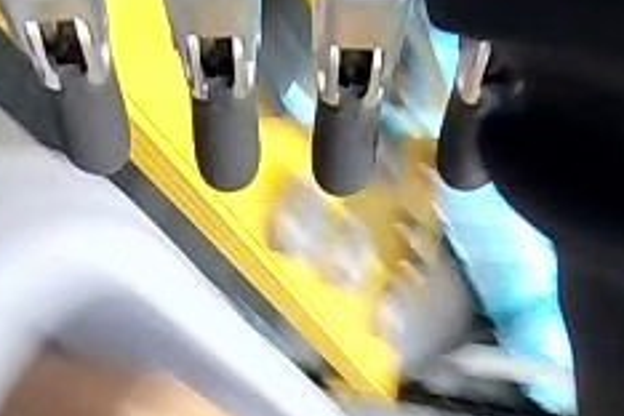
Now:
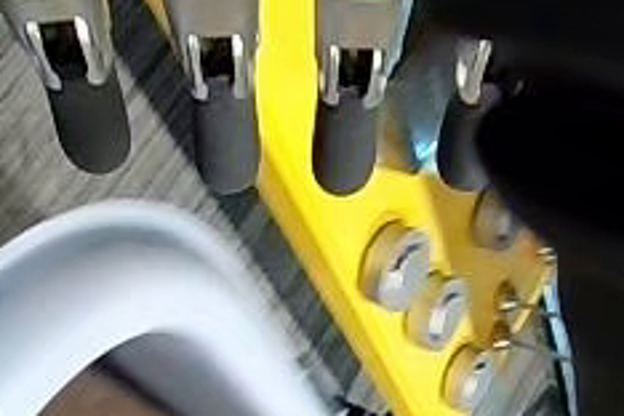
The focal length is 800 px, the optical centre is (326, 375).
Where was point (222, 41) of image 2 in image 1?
on the gripper
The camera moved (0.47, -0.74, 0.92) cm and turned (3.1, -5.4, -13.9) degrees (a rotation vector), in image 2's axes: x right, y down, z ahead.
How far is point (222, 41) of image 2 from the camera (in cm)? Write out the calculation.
Match in image 1: it moves with the camera, so can't triangulate
Estimated depth ≈ 13.4 cm
